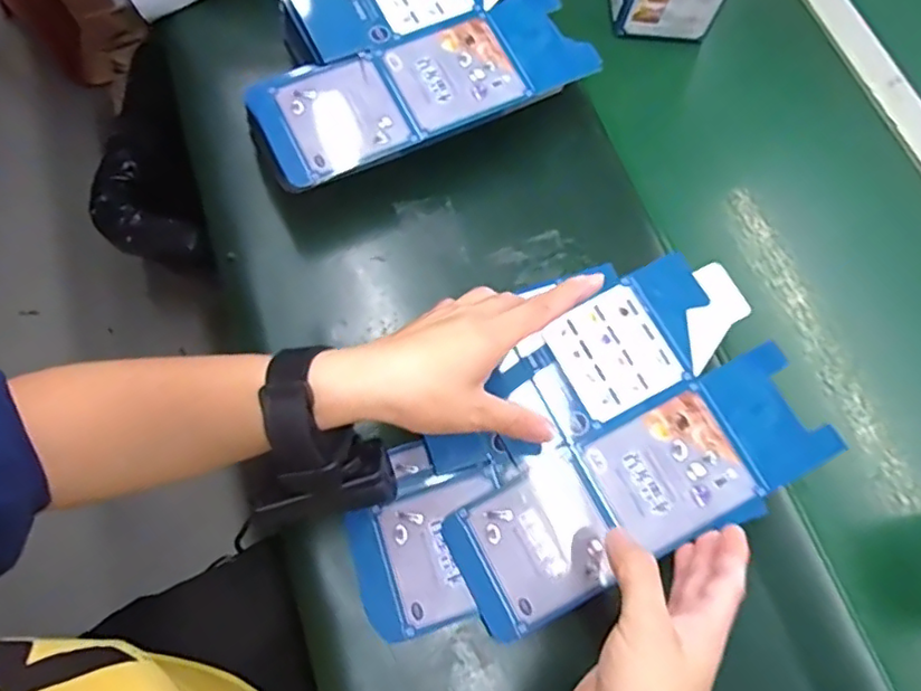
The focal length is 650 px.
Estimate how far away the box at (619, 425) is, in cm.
40.5
